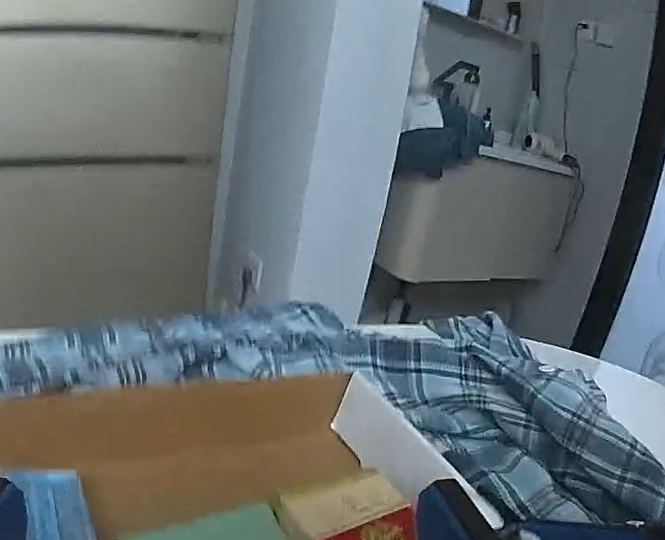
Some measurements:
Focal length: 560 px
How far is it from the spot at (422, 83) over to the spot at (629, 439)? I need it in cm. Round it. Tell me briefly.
Around 121 cm.
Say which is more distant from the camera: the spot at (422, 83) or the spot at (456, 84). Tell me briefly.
Looks like the spot at (456, 84).
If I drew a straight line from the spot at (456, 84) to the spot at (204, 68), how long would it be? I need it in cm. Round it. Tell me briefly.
I'd say 108 cm.
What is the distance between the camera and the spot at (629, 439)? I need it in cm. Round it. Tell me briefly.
I'd say 30 cm.
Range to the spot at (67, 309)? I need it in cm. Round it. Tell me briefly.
Depth: 103 cm.
